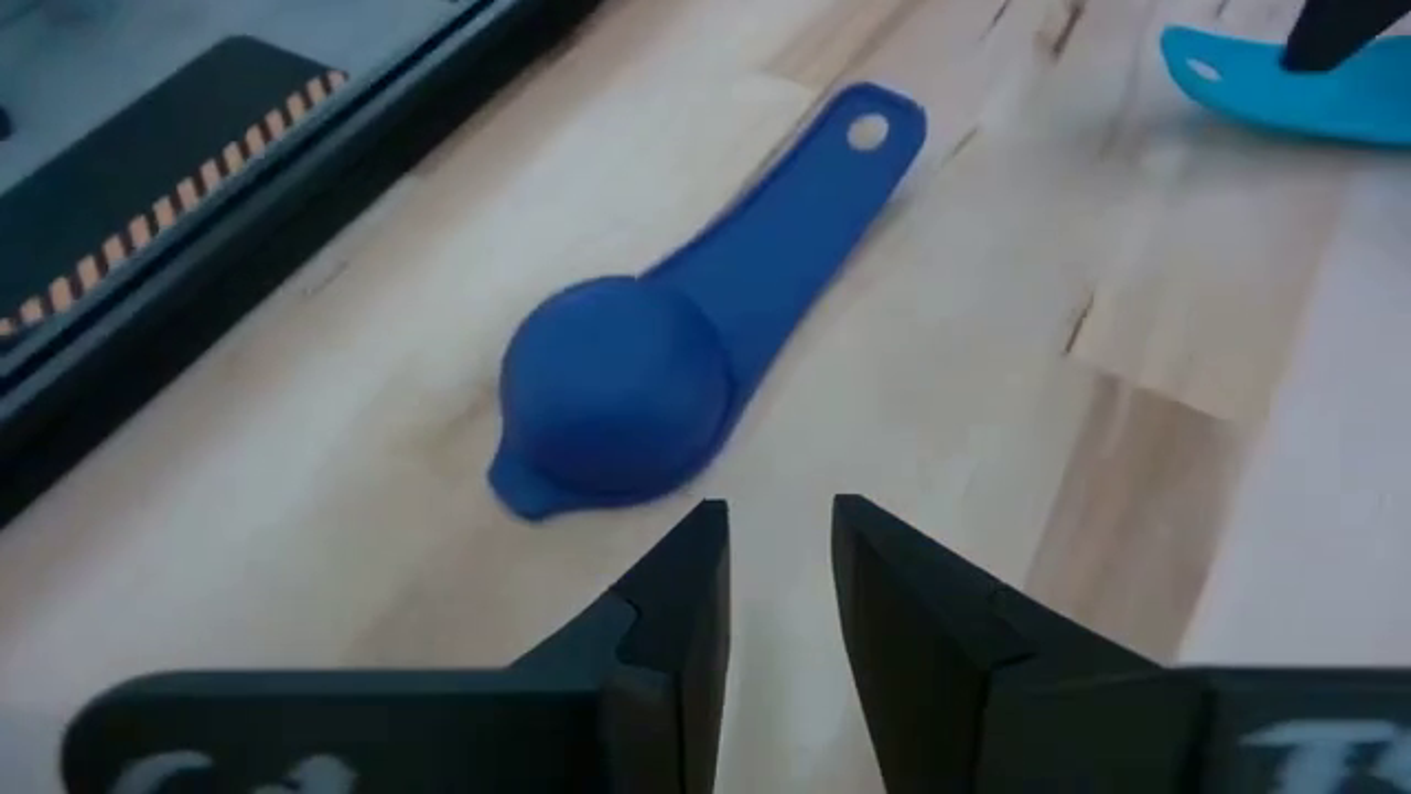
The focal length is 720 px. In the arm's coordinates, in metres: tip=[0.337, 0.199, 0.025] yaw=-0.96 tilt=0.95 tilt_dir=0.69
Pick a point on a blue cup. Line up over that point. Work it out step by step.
Blue cup: at (618, 398)
Where the gripper would land: (786, 597)
Gap right in the picture ~ -0.029 m
Gap up in the picture ~ 0.032 m
Picture right, in the arm's axes = (cos(yaw), sin(yaw)) = (cos(-0.96), sin(-0.96)) = (0.574, -0.819)
Picture up, in the arm's axes = (-sin(yaw), cos(yaw)) = (0.819, 0.574)
Move = gap right * picture right + gap up * picture up = -0.029 * (0.574, -0.819) + 0.032 * (0.819, 0.574) = (0.010, 0.042) m
Goal = tip + move = (0.337, 0.199) + (0.010, 0.042) = (0.347, 0.241) m
Length of the move = sqrt(0.010**2 + 0.042**2) = 0.043 m
Lined up already (within 0.02 m)? 0.043 >= 0.02, so no
